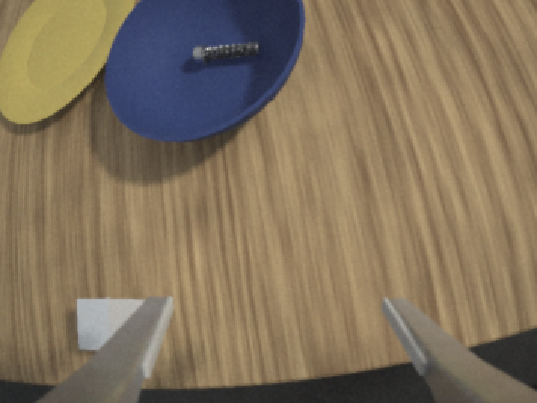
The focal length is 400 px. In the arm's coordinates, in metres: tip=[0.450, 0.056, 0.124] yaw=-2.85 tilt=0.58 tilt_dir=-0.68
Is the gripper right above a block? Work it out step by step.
Block: at (101, 319)
Going straight down, the gripper lands at: (336, 298)
Error right in the image ≈ -0.136 m
Error up in the image ≈ -0.018 m
Image right, in the arm's axes = (cos(yaw), sin(yaw)) = (cos(-2.85), sin(-2.85)) = (-0.958, -0.287)
Image up, in the arm's axes = (-sin(yaw), cos(yaw)) = (0.287, -0.958)
Move = error right * image right + error up * image up = -0.136 * (-0.958, -0.287) + (-0.018) * (0.287, -0.958) = (0.125, 0.056) m
Goal = tip + move = (0.450, 0.056) + (0.125, 0.056) = (0.575, 0.112) m
Length of the move = sqrt(0.125^2 + 0.056^2) = 0.137 m
Lined up (within 0.02 m)? 0.137 >= 0.02, so no
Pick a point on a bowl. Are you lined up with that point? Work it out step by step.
Bowl: at (210, 15)
Going straight down, the gripper lands at: (336, 298)
Error right in the image ≈ -0.089 m
Error up in the image ≈ 0.216 m
Image right, in the arm's axes = (cos(yaw), sin(yaw)) = (cos(-2.85), sin(-2.85)) = (-0.958, -0.287)
Image up, in the arm's axes = (-sin(yaw), cos(yaw)) = (0.287, -0.958)
Move = error right * image right + error up * image up = -0.089 * (-0.958, -0.287) + 0.216 * (0.287, -0.958) = (0.147, -0.181) m
Goal = tip + move = (0.450, 0.056) + (0.147, -0.181) = (0.597, -0.125) m
Length of the move = sqrt(0.147^2 + (-0.181)^2) = 0.233 m
Lined up (within 0.02 m)? 0.233 >= 0.02, so no
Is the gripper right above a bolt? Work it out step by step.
Bolt: at (224, 53)
Going straight down, the gripper lands at: (336, 298)
Error right in the image ≈ -0.072 m
Error up in the image ≈ 0.171 m
Image right, in the arm's axes = (cos(yaw), sin(yaw)) = (cos(-2.85), sin(-2.85)) = (-0.958, -0.287)
Image up, in the arm's axes = (-sin(yaw), cos(yaw)) = (0.287, -0.958)
Move = error right * image right + error up * image up = -0.072 * (-0.958, -0.287) + 0.171 * (0.287, -0.958) = (0.118, -0.143) m
Goal = tip + move = (0.450, 0.056) + (0.118, -0.143) = (0.568, -0.087) m
Length of the move = sqrt(0.118^2 + (-0.143)^2) = 0.185 m
Lined up (within 0.02 m)? 0.185 >= 0.02, so no
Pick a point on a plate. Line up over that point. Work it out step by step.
Plate: at (64, 39)
Going straight down, the gripper lands at: (336, 298)
Error right in the image ≈ -0.269 m
Error up in the image ≈ 0.248 m
Image right, in the arm's axes = (cos(yaw), sin(yaw)) = (cos(-2.85), sin(-2.85)) = (-0.958, -0.287)
Image up, in the arm's axes = (-sin(yaw), cos(yaw)) = (0.287, -0.958)
Move = error right * image right + error up * image up = -0.269 * (-0.958, -0.287) + 0.248 * (0.287, -0.958) = (0.329, -0.160) m
Goal = tip + move = (0.450, 0.056) + (0.329, -0.160) = (0.779, -0.104) m
Length of the move = sqrt(0.329^2 + (-0.160)^2) = 0.366 m
Lined up already (within 0.02 m)? 0.366 >= 0.02, so no
